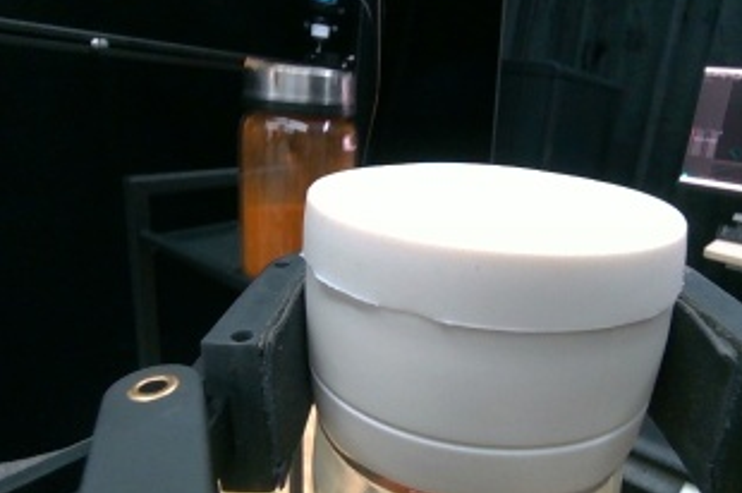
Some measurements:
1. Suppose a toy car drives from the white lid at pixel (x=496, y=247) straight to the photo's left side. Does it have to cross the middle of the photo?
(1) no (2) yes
2
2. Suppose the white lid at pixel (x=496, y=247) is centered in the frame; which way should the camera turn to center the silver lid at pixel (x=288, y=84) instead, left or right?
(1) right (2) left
2
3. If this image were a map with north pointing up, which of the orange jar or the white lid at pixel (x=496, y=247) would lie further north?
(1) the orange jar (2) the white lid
1
